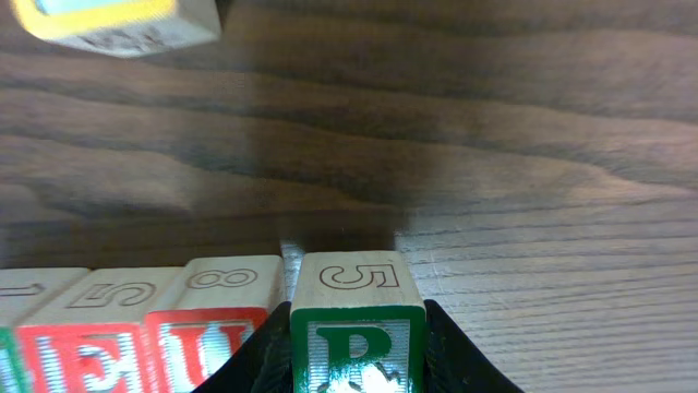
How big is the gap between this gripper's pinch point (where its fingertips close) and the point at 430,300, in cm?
2.3

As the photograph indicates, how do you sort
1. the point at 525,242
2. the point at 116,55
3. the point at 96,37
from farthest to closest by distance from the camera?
the point at 525,242 > the point at 116,55 > the point at 96,37

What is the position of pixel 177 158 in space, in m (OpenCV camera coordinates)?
(-0.052, -0.011, 0.105)

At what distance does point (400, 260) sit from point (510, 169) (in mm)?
47

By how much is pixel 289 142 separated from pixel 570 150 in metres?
0.089

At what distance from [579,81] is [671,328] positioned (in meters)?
0.102

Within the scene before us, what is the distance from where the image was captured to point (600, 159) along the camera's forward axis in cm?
11.3

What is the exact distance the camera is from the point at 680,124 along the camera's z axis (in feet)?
0.367

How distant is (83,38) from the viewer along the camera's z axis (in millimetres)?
73

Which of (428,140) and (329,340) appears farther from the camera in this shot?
(428,140)

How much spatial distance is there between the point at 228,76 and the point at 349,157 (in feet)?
0.136

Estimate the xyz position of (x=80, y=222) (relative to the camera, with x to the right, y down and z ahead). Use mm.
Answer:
(-84, 8, 108)

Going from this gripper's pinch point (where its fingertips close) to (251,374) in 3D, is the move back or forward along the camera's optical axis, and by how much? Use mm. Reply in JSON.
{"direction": "back", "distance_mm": 33}

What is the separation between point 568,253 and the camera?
4.79 inches

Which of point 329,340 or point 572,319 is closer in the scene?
point 329,340

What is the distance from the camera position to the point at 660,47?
0.105 meters

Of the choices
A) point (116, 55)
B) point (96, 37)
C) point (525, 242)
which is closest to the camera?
point (96, 37)

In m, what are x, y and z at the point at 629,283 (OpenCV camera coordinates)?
(0.100, 0.031, 0.126)

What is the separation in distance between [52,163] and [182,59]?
0.050 metres

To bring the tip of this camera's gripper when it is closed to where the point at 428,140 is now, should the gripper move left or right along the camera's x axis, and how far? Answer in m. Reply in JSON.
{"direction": "right", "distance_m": 0.024}

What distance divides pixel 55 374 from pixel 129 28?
85 mm

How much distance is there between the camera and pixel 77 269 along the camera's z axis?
0.109 m

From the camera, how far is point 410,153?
0.358ft

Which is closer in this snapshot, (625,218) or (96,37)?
(96,37)

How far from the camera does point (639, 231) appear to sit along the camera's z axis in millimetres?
121

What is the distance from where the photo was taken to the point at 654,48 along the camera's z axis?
105 mm

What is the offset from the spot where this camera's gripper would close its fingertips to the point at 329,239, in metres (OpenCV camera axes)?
(-0.006, -0.020, 0.019)
